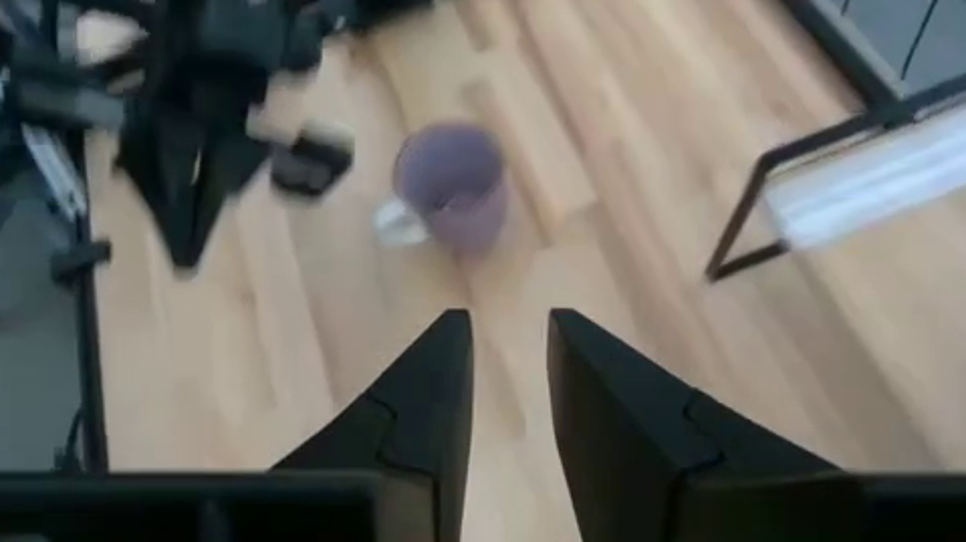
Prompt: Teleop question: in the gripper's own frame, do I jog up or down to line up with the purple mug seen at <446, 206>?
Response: down

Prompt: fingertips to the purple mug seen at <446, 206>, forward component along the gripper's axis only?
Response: 409mm

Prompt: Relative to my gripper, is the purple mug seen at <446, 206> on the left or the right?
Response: left

